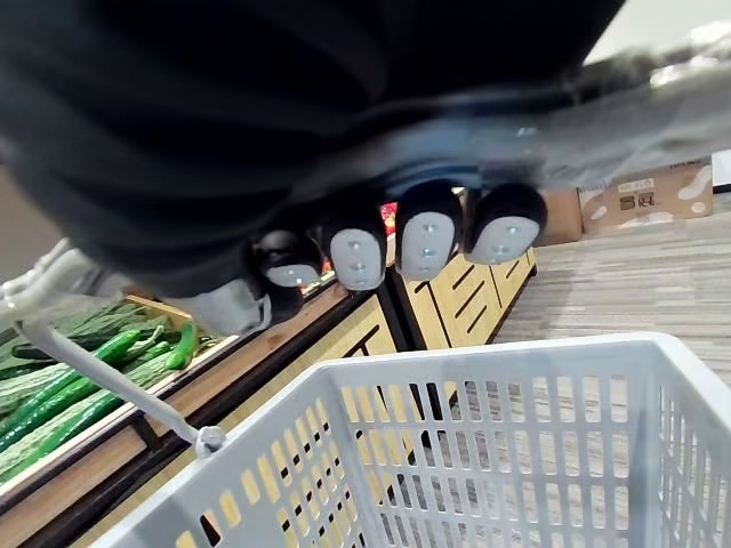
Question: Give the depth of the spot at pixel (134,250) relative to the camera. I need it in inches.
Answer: 2.6

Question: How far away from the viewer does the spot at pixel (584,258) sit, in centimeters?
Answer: 178.0

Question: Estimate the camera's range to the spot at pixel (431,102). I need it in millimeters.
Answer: 62

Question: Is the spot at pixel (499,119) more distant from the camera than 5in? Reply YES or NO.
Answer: NO.

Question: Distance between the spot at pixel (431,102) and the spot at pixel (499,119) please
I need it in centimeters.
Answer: 1.4

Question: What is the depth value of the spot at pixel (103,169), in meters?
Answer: 0.051

